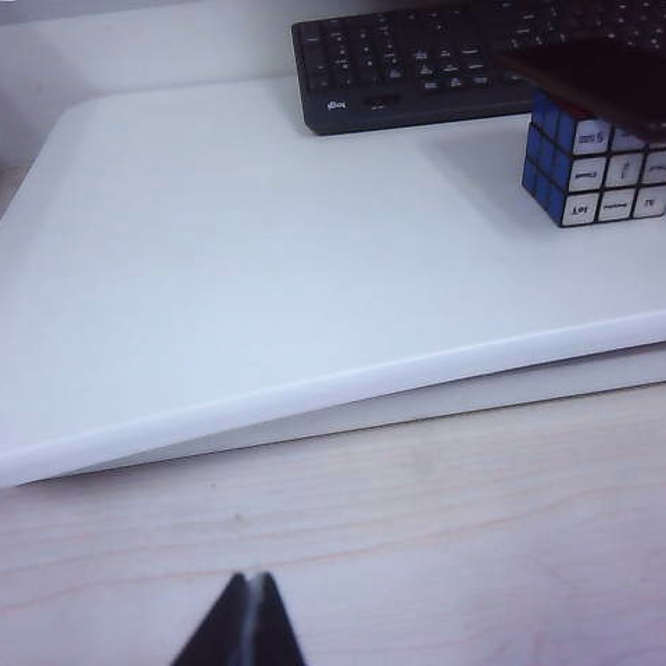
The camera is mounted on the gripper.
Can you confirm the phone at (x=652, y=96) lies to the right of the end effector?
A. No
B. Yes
B
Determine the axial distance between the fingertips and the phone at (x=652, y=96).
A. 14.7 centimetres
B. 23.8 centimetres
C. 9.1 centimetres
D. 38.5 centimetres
B
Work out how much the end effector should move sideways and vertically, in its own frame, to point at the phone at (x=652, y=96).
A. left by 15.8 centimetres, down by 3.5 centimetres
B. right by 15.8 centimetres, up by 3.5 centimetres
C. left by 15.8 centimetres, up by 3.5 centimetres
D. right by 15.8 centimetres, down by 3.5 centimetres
B
